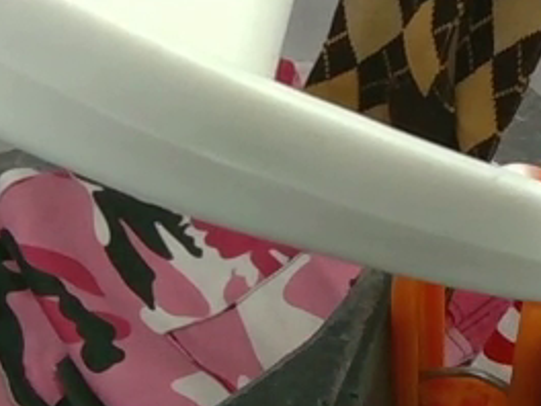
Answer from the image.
Query: need distance the surface at column 187, row 327 to the surface at column 5, row 201
Result: 127 mm
Query: which is deeper the surface at column 132, row 216 or the surface at column 515, row 105
Result: The surface at column 132, row 216
Query: Which sits closer to the camera, the surface at column 187, row 327 or the surface at column 31, row 25, in this frame?
Result: The surface at column 31, row 25
Query: Tell me the distance from the viewpoint to the surface at column 115, row 78.
Result: 81 mm
Query: How far off is the surface at column 5, row 201 from whoever took this picture?
Result: 559 mm
Query: Estimate the distance from the camera to the surface at column 42, row 283.
Result: 535 mm
